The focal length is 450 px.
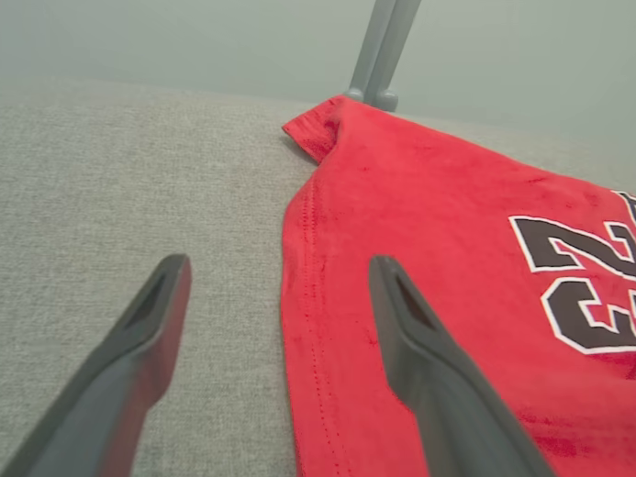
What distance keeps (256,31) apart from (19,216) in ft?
1.65

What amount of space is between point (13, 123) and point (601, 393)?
0.34 meters

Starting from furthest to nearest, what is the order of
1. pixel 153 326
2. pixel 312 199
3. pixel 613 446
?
pixel 312 199 > pixel 613 446 > pixel 153 326

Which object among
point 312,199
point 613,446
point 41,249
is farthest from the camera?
point 312,199

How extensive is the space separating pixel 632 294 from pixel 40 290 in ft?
0.99

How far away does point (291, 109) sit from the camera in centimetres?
37.0

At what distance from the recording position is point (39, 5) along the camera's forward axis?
0.53 meters

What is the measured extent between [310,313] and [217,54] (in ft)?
1.76

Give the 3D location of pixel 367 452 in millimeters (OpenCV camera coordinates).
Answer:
(19, 80, 167)

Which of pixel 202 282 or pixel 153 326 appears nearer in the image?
pixel 153 326

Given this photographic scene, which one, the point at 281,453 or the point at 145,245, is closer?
the point at 281,453

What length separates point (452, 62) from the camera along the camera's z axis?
0.72 meters

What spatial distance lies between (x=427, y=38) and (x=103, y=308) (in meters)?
0.65

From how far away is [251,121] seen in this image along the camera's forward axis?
330 mm

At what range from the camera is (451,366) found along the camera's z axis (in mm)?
77

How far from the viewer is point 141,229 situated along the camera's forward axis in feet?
0.72

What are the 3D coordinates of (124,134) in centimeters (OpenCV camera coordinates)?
(-12.5, -6.8, 27.9)

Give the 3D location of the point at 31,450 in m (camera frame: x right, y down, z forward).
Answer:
(-0.040, 0.030, 0.058)

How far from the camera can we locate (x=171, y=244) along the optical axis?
0.22 m

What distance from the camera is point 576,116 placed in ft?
2.82

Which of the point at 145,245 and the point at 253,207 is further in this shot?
the point at 253,207

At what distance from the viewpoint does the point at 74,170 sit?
0.790 ft

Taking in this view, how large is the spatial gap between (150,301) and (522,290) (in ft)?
0.70
